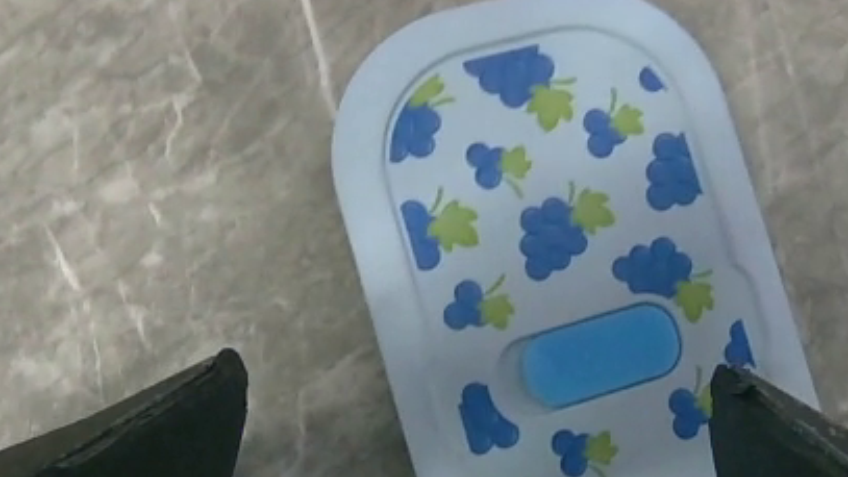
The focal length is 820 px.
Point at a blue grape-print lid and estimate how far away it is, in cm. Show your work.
Location: (563, 267)
Edges: (401, 420), (789, 309)
Size in pixels = √((789 − 401)² + (420 − 309)²) = 404 px
Actual size ≈ 10.2 cm
Distance from the camera = focal length × actual size ÷ size in pixels = 820 × 10.2 ÷ 404 = 20.7 cm
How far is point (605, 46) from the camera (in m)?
0.21
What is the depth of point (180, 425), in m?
0.12
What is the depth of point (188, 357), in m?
0.20
